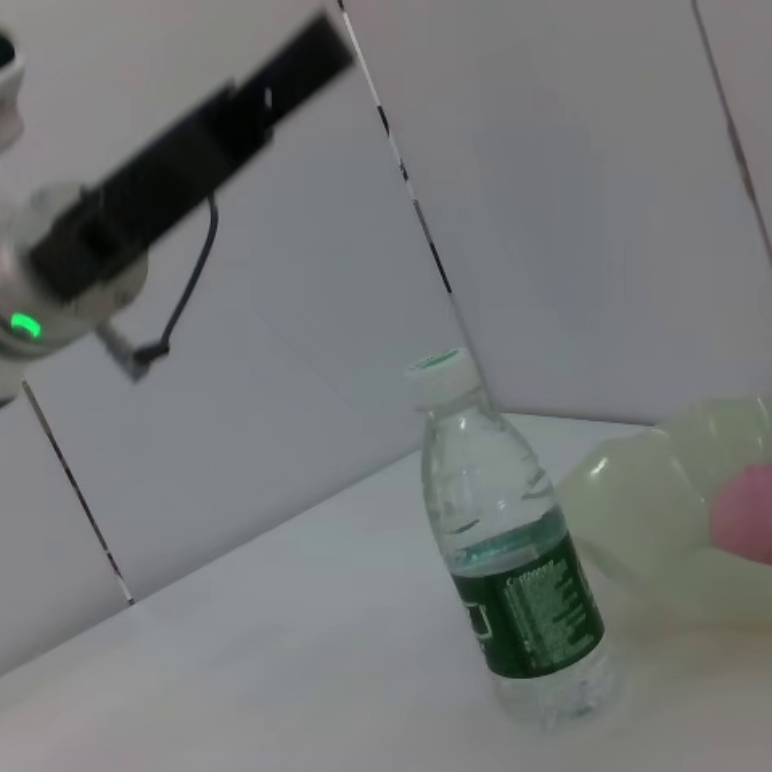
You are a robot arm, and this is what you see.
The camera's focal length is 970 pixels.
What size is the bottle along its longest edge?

7.1 inches.

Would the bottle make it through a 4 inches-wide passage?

Yes.

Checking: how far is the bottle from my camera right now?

17.0 inches.

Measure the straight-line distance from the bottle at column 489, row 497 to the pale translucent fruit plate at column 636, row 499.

7.6 inches.

